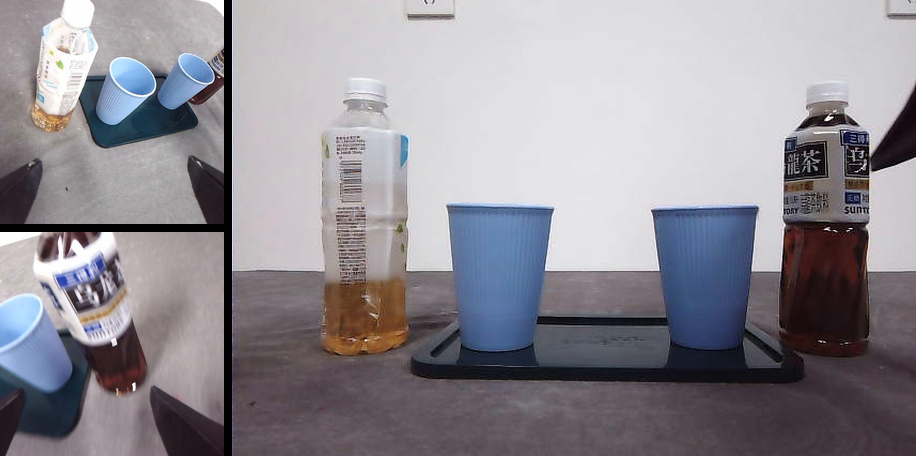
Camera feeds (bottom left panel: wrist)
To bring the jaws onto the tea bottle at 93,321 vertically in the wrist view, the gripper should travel 3.3 cm up.
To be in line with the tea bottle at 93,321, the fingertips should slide 0.4 cm right.
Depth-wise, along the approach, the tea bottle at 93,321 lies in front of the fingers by 4.1 cm.
